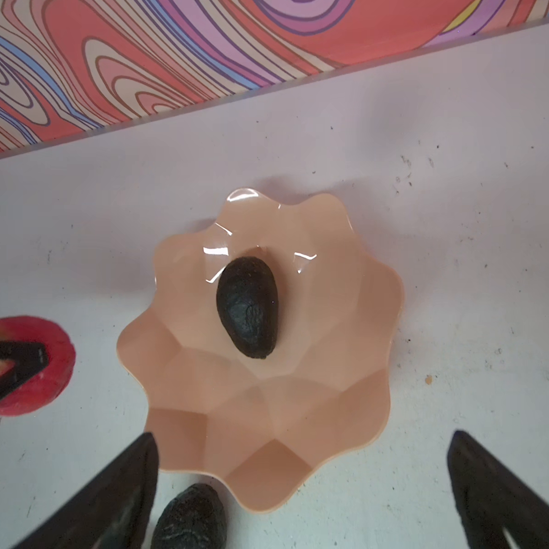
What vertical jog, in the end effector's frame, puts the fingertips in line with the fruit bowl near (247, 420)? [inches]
Down by 5.8 in.
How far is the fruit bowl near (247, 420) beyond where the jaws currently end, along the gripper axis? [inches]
5.2 in.
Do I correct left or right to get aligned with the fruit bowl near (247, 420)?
Left.
